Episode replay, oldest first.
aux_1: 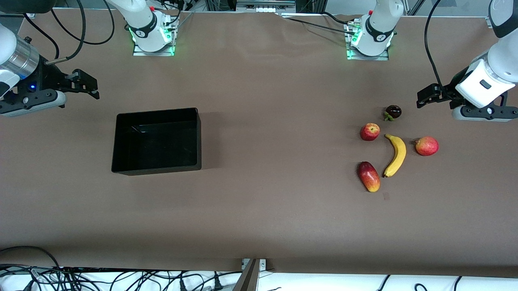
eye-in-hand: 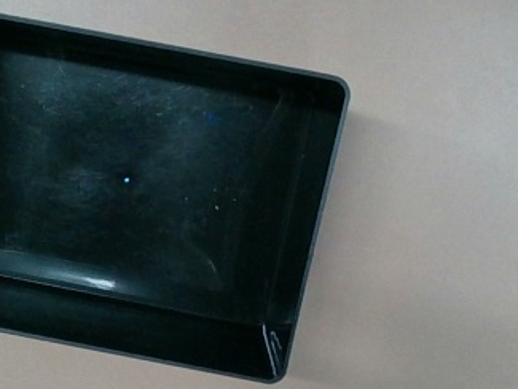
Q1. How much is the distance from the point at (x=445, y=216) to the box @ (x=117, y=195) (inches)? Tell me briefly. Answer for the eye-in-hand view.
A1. About 11.8 inches.

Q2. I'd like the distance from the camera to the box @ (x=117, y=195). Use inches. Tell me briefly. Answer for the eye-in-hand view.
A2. Around 22.0 inches.

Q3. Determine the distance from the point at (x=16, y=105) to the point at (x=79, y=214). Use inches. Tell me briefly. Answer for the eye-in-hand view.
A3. Straight line: 4.5 inches.

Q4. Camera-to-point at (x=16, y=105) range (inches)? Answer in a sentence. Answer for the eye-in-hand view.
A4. The point at (x=16, y=105) sits about 21.4 inches away.

